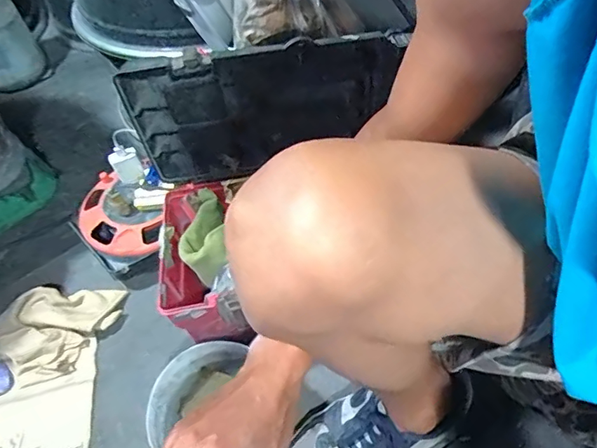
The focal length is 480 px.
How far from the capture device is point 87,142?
1105 mm

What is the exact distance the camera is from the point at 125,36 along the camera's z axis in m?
0.84

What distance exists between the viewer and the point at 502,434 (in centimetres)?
59.5

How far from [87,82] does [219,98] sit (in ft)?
2.63

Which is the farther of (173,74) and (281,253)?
(173,74)

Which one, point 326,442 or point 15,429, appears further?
point 15,429

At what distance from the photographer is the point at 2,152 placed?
866 mm

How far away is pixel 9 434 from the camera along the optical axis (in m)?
0.71

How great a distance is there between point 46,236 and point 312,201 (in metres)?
0.85

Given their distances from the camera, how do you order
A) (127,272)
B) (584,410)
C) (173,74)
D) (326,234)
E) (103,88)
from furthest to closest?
(103,88) → (127,272) → (173,74) → (584,410) → (326,234)

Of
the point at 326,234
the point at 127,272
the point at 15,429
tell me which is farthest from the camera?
the point at 127,272

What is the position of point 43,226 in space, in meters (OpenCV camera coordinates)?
(-0.462, 0.000, 0.945)

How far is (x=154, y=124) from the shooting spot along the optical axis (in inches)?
25.20

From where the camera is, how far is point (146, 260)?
0.81 metres

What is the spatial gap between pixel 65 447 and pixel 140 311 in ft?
0.64

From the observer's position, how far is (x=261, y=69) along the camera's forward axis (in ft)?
1.88

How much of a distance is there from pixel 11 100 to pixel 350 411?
102.5cm

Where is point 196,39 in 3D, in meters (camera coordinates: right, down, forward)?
(-0.170, -0.314, 0.816)

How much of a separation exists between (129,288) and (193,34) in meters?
0.43

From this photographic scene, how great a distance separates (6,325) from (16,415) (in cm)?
12.7

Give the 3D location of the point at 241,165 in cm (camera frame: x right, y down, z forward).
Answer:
(-8.0, -8.6, 70.3)

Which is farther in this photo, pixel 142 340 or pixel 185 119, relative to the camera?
pixel 142 340

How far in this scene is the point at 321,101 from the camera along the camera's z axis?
63.8cm
